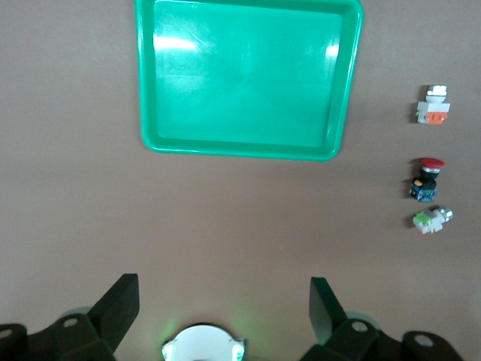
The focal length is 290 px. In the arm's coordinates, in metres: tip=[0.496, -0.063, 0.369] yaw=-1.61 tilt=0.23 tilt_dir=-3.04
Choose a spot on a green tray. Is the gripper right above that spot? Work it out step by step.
Green tray: at (244, 78)
Spot straight below the gripper: (229, 156)
Gap right in the image ≈ 0.027 m
Gap up in the image ≈ 0.127 m
Image right, in the arm's axes = (cos(yaw), sin(yaw)) = (cos(-1.61), sin(-1.61)) = (-0.039, -0.999)
Image up, in the arm's axes = (-sin(yaw), cos(yaw)) = (0.999, -0.039)
Move = gap right · image right + gap up · image up = 0.027 · (-0.039, -0.999) + 0.127 · (0.999, -0.039) = (0.126, -0.032) m
Goal = tip + move = (0.496, -0.063) + (0.126, -0.032) = (0.622, -0.095) m
Length of the move = √(0.126² + (-0.032)²) = 0.130 m
Lined up (within 0.02 m)? 0.130 ≥ 0.02, so no
